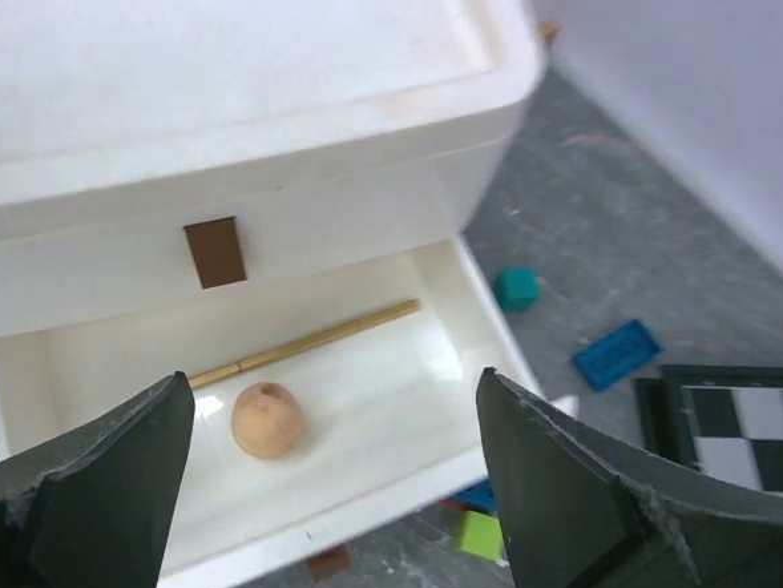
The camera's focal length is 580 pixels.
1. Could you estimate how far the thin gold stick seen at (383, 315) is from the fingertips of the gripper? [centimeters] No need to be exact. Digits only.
20
